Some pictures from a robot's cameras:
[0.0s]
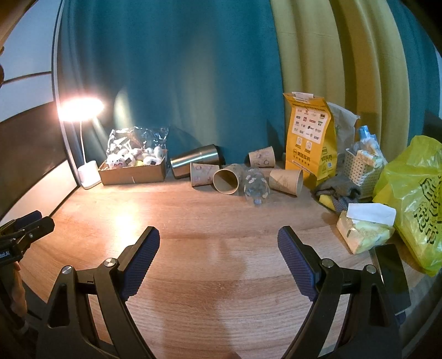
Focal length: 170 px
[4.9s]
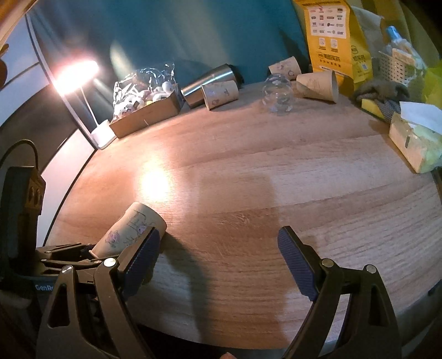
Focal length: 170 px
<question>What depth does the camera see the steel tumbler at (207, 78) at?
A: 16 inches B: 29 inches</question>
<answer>A: 16 inches</answer>
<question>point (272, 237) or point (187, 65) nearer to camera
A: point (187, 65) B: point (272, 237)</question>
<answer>B: point (272, 237)</answer>
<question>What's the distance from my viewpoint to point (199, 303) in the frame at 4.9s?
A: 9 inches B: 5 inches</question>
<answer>B: 5 inches</answer>
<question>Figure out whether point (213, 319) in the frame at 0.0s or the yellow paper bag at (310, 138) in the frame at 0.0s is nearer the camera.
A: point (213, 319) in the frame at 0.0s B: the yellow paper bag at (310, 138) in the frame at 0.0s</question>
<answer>A: point (213, 319) in the frame at 0.0s</answer>
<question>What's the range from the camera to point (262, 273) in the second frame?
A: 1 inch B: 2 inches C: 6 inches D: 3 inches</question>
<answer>C: 6 inches</answer>
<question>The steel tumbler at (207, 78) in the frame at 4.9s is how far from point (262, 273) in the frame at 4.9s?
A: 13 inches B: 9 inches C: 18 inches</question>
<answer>C: 18 inches</answer>
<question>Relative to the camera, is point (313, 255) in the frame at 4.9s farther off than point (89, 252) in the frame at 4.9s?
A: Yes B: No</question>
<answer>B: No</answer>
